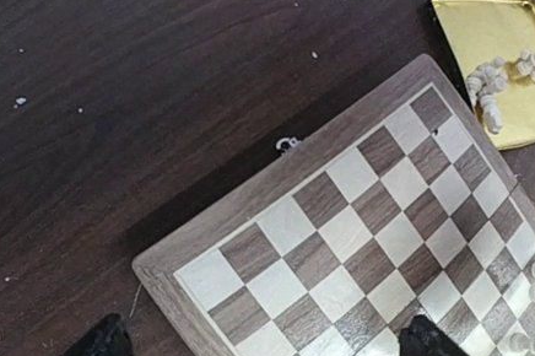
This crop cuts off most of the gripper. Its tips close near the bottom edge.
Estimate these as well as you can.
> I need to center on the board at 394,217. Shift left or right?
Right.
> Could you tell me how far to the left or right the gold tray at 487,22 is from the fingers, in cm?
24.3 centimetres to the right.
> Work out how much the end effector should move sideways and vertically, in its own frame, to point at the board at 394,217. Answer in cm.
9.3 centimetres to the right, 9.2 centimetres down.
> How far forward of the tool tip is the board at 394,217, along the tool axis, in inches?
6.8 inches.
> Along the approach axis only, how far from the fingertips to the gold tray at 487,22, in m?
0.351 metres.
